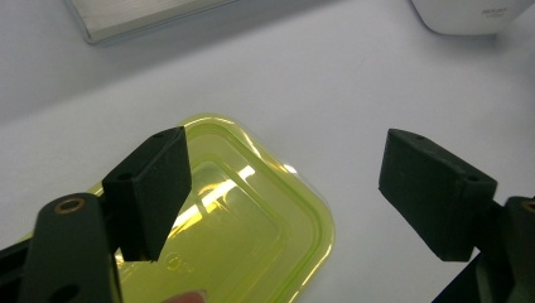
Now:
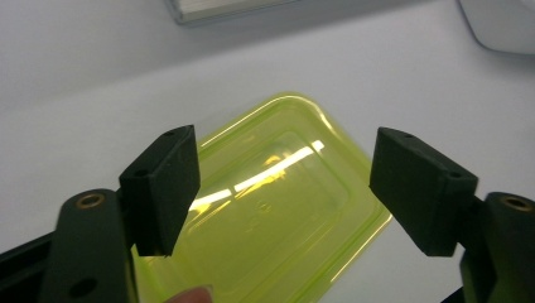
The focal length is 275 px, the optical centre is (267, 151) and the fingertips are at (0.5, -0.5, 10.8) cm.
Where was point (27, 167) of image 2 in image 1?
out of view
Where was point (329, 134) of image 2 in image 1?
[257, 159]
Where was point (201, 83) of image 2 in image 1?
[115, 111]
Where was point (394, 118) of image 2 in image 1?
[342, 127]
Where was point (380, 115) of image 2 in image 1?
[325, 126]
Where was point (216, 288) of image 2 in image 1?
out of view
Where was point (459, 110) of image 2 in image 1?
[413, 105]
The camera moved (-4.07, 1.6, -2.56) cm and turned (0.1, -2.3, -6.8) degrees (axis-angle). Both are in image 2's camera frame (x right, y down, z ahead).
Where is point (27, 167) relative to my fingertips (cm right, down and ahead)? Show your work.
Same point in image 1: out of view, so can't triangulate
Depth by eye: about 19.0 cm
Right of the camera: about -16.8 cm
Down from the camera: about 1.1 cm
Offset = (right, down, depth) - fingertips = (-16.8, 1.1, 19.0) - (0.5, -0.5, 10.8) = (-17.3, 1.6, 8.2) cm
Would the fingertips close on that exact spot? no
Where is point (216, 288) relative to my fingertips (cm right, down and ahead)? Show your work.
Same point in image 1: out of view, so can't triangulate
Depth by eye: about 18.0 cm
Right of the camera = (x - centre x) * depth / focal length = (216 - 267) * 18.0 / 275 = -3.3 cm
Down from the camera = (y - centre y) * depth / focal length = (288 - 151) * 18.0 / 275 = 9.0 cm
Offset = (right, down, depth) - fingertips = (-3.3, 9.0, 18.0) - (0.5, -0.5, 10.8) = (-3.8, 9.5, 7.2) cm
Would the fingertips close on that exact spot? no
